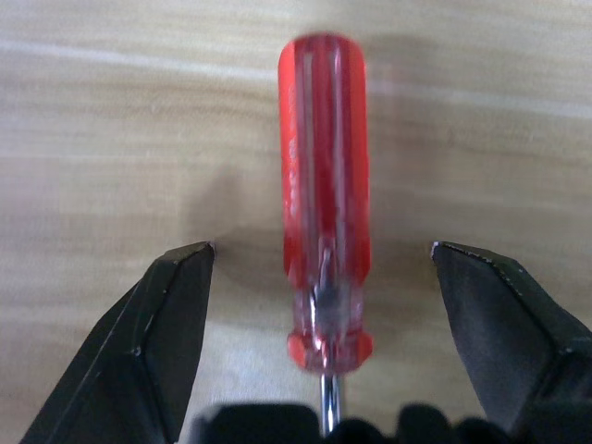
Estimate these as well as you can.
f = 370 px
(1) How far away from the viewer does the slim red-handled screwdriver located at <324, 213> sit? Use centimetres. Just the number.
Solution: 9.2
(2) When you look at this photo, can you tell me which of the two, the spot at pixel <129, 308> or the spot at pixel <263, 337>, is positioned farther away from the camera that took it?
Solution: spot at pixel <263, 337>
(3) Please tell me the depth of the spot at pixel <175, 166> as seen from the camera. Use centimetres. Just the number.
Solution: 11.3
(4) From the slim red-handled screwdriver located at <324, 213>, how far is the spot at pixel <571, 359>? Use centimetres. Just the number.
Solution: 5.7
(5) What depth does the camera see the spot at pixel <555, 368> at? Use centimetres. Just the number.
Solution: 6.2
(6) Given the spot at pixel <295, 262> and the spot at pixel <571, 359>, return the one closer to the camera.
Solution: spot at pixel <571, 359>
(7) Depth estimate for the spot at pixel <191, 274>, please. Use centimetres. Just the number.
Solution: 8.3
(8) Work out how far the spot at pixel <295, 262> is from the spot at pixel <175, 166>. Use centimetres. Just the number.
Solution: 4.9
